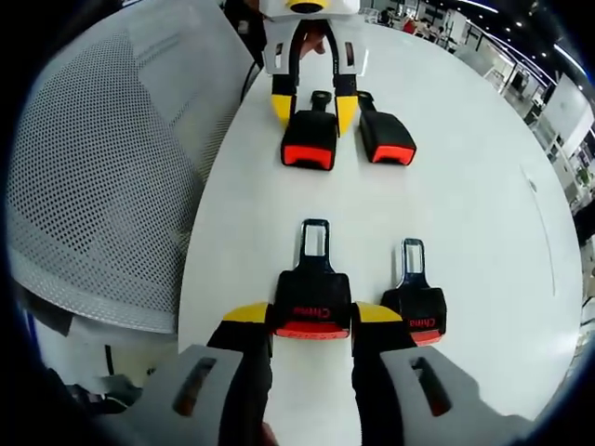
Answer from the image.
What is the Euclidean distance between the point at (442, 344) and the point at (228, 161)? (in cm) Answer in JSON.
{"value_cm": 27}
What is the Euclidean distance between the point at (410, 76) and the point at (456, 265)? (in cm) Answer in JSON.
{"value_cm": 45}
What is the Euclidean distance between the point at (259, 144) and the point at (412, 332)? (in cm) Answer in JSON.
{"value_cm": 22}
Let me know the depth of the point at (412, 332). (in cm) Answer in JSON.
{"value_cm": 10}
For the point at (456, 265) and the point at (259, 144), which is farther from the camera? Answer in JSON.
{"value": "point at (259, 144)"}
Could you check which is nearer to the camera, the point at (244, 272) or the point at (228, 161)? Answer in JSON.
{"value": "point at (244, 272)"}
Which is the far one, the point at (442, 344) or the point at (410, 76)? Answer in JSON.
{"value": "point at (410, 76)"}
